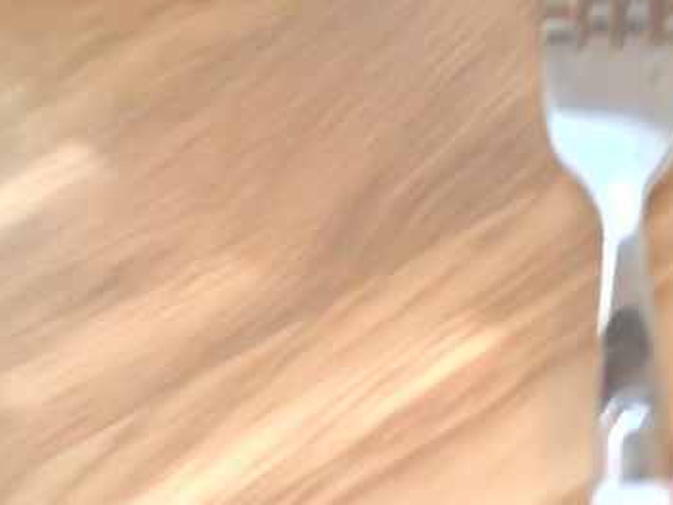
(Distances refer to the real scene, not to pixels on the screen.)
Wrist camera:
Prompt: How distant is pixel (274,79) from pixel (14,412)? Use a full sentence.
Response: The estimated distance from pixel (274,79) to pixel (14,412) is 72 mm.

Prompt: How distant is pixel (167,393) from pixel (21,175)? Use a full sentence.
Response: The estimated distance from pixel (167,393) to pixel (21,175) is 46 mm.

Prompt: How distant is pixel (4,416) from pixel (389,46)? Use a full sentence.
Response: The estimated distance from pixel (4,416) to pixel (389,46) is 91 mm.

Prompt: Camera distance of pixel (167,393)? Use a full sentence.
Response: The range from the camera to pixel (167,393) is 202 mm.

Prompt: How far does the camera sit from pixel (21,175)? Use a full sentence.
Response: Seen from the camera, pixel (21,175) lies at a depth of 207 mm.

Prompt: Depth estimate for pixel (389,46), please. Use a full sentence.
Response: From the lens, pixel (389,46) is about 205 mm away.

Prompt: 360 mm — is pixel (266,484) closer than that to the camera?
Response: Yes

